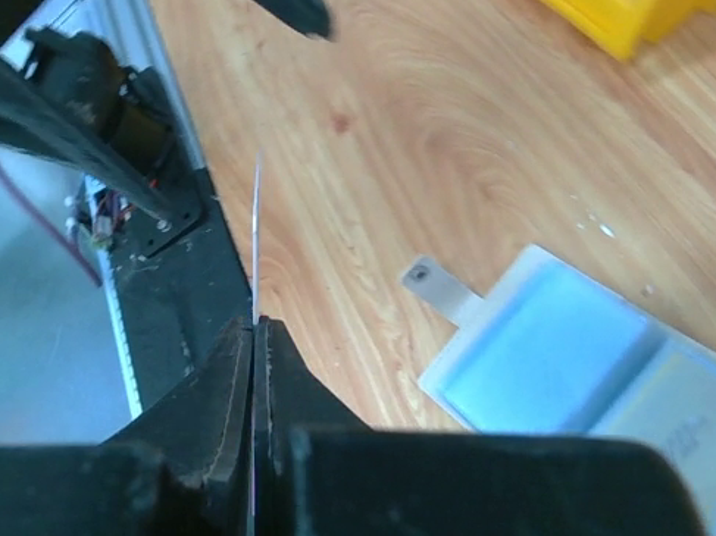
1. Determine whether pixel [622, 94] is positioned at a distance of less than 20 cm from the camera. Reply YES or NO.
NO.
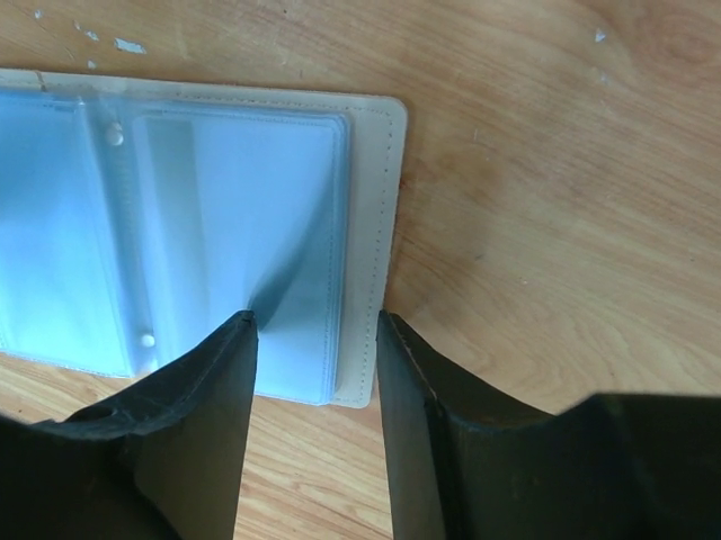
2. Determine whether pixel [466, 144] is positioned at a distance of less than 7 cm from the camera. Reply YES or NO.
NO.
